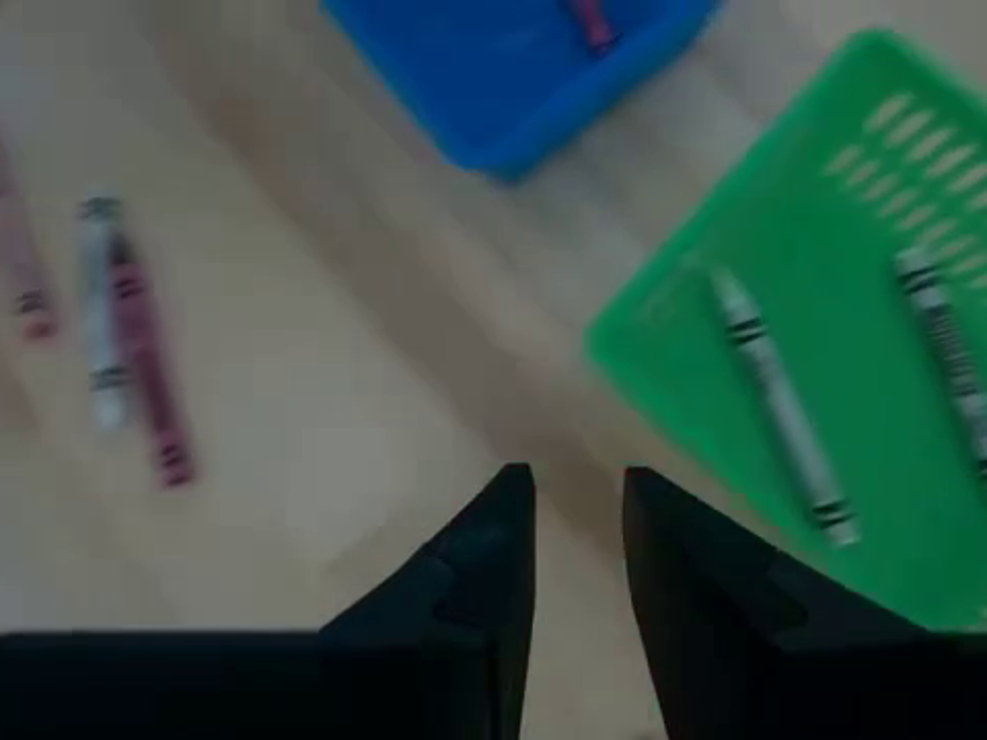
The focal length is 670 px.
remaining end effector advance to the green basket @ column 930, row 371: 10.0 centimetres.
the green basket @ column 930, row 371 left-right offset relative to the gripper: 11.7 centimetres right.
